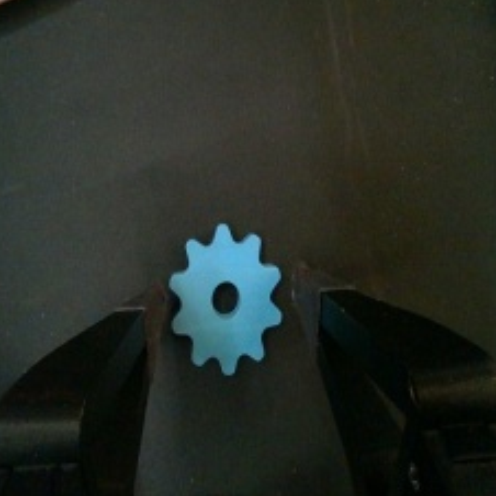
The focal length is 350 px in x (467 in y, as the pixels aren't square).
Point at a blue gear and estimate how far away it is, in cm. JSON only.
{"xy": [222, 336], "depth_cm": 14.8}
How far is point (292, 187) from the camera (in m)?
0.151
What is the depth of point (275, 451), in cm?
15.8
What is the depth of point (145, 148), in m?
0.148
